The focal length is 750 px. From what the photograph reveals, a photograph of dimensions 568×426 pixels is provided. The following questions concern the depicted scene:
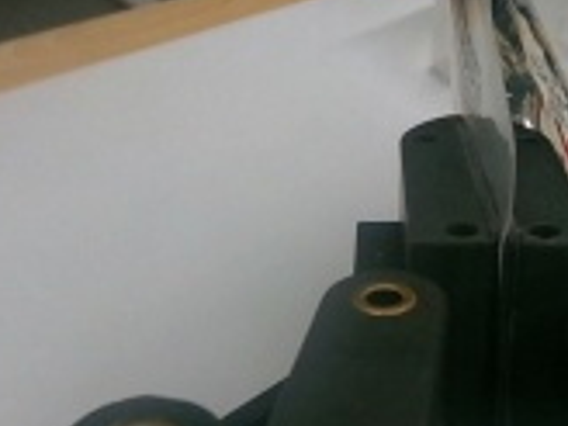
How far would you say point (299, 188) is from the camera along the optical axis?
0.39 meters

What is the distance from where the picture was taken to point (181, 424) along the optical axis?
64 mm

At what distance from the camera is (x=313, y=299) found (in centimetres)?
33.2

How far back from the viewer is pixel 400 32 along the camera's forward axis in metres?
0.53

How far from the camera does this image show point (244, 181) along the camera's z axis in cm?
38.8

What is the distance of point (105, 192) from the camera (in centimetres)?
37.3

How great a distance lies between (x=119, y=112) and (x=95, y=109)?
1.2 cm

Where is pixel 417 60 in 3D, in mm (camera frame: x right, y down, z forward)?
(91, -103, 500)

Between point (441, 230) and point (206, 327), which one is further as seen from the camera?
point (206, 327)

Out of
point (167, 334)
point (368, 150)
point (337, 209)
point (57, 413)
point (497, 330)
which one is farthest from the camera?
point (368, 150)

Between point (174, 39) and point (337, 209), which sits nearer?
point (337, 209)

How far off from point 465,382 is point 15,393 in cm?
23.6

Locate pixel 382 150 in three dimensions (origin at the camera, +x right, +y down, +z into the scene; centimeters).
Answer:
(5.6, -3.5, 41.9)

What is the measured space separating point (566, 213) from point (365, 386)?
3.9 cm

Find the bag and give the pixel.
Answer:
(483, 50)

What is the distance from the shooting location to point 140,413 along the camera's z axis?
0.214ft

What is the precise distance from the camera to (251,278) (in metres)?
0.34
